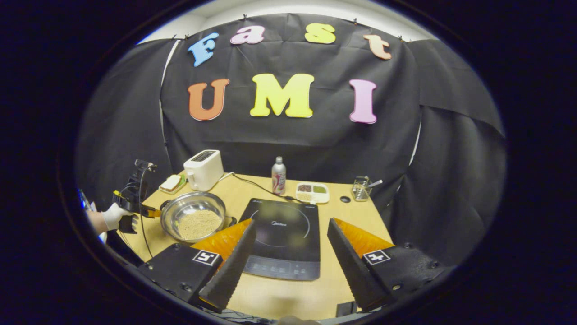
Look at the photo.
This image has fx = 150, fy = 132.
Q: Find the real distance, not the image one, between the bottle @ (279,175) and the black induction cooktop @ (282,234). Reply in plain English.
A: My estimate is 30.5 centimeters.
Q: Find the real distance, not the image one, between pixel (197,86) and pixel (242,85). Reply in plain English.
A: My estimate is 34.5 centimeters.
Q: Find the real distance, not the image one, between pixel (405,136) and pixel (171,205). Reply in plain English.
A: My estimate is 129.0 centimeters.
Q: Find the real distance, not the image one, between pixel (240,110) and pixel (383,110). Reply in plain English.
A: My estimate is 87.4 centimeters.
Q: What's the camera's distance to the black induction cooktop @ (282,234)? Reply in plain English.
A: Close to 40.9 centimeters.
